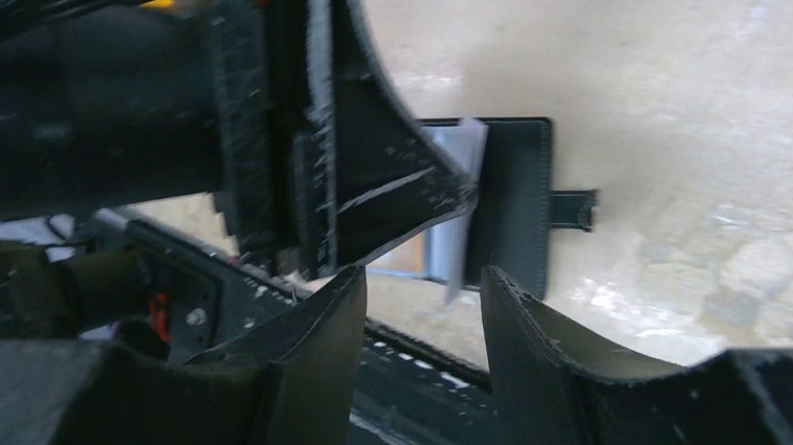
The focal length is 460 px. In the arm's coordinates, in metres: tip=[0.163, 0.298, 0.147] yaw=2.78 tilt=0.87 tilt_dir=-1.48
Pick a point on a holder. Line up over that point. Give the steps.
Holder: at (519, 204)
Where the gripper would land: (522, 234)
Offset right in the image ≈ -0.003 m
Offset up in the image ≈ 0.017 m
Image right, in the arm's axes = (cos(yaw), sin(yaw)) = (cos(2.78), sin(2.78)) = (-0.935, 0.354)
Image up, in the arm's axes = (-sin(yaw), cos(yaw)) = (-0.354, -0.935)
Move = offset right × image right + offset up × image up = -0.003 × (-0.935, 0.354) + 0.017 × (-0.354, -0.935) = (-0.003, -0.017) m
New position = tip + move = (0.163, 0.298) + (-0.003, -0.017) = (0.160, 0.281) m
Length of the move = √((-0.003)² + (-0.017)²) = 0.017 m
Lined up already (within 0.02 m)? 0.017 < 0.02, so yes
